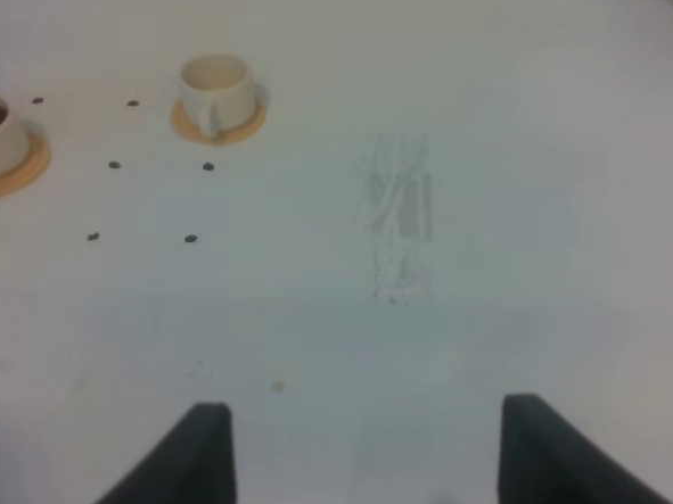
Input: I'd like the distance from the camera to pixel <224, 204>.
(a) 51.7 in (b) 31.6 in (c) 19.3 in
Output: (c)
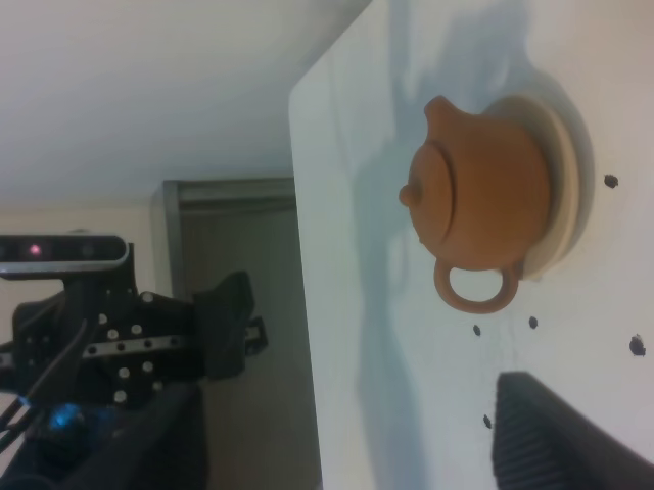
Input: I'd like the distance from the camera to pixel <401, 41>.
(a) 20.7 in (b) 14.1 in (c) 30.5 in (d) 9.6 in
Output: (a)
